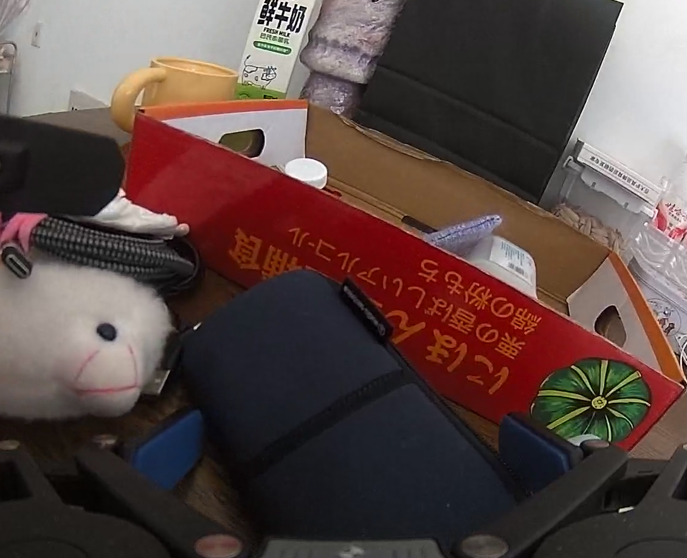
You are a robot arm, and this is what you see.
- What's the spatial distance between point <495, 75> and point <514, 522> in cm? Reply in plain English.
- Straight line: 52.5 centimeters.
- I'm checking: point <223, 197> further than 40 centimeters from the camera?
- No.
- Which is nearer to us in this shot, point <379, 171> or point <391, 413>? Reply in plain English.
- Point <391, 413> is nearer the lens.
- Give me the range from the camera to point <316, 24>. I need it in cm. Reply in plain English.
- Around 55.5 centimeters.
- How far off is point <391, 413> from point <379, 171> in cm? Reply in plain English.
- approx 33.0 centimeters
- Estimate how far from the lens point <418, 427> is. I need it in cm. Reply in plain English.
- Somewhere near 12.4 centimeters.
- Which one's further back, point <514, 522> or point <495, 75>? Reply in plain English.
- That's point <495, 75>.
